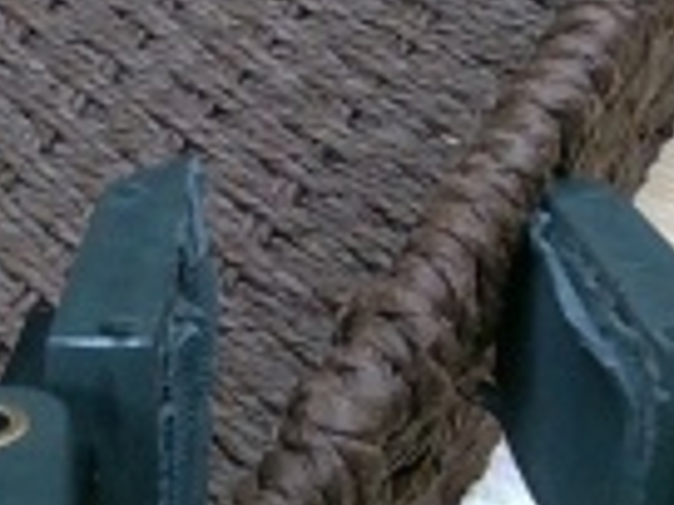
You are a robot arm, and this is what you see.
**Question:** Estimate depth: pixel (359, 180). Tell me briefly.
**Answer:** Measured from the camera, pixel (359, 180) is 0.213 m away.

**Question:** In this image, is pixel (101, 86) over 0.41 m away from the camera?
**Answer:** no

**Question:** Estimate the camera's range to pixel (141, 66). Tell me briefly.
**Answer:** The range from the camera to pixel (141, 66) is 0.228 m.

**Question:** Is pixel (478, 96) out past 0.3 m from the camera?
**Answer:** no

